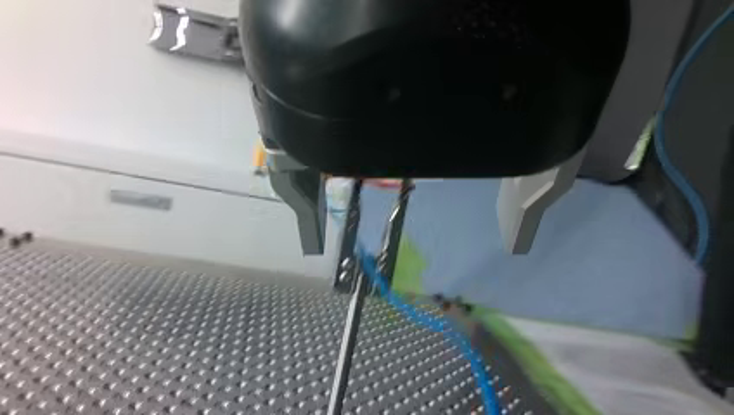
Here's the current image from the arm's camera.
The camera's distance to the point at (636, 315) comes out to 34.5in.
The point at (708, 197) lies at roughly 38.9in from the camera.
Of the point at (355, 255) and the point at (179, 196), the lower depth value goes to the point at (355, 255).
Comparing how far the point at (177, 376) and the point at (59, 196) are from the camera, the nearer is the point at (177, 376).
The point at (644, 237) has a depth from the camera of 41.1in.
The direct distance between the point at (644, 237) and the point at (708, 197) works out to 5.2in.
